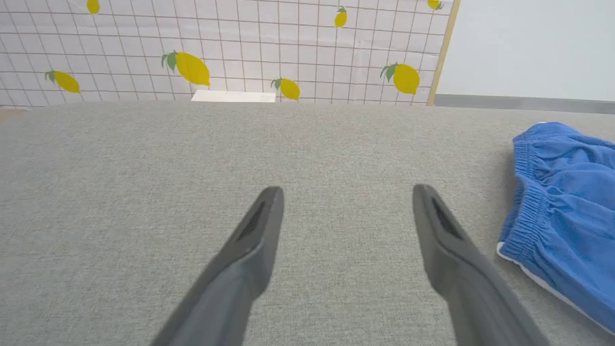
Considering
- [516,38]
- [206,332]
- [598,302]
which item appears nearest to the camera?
[206,332]

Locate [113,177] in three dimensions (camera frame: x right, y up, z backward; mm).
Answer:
(-168, -3, -298)

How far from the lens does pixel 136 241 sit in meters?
0.244

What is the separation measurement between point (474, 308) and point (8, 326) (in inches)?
10.12

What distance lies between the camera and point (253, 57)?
0.871 meters

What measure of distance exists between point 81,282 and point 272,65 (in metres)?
0.759

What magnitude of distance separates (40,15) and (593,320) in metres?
1.117

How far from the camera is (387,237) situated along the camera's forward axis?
0.248 meters

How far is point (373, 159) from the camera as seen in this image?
0.325 meters

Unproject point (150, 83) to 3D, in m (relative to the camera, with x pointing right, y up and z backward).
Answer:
(-0.419, 0.241, -0.910)

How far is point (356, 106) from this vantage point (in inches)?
17.27

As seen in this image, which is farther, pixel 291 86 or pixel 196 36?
pixel 291 86

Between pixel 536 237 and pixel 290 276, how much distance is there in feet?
0.537

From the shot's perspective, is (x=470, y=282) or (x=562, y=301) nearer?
(x=470, y=282)

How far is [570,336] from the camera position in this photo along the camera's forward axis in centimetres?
19.2

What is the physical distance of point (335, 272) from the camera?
22.4 centimetres

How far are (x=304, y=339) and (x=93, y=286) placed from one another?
0.139 meters

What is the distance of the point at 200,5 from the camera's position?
0.791m

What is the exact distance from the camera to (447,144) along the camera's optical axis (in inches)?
14.01

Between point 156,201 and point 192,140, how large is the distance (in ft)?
0.301

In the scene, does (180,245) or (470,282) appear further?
(180,245)

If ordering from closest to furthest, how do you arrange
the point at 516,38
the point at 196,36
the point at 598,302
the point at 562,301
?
the point at 598,302, the point at 562,301, the point at 196,36, the point at 516,38

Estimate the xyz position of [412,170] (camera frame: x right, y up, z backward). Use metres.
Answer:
(0.103, 0.003, -0.314)
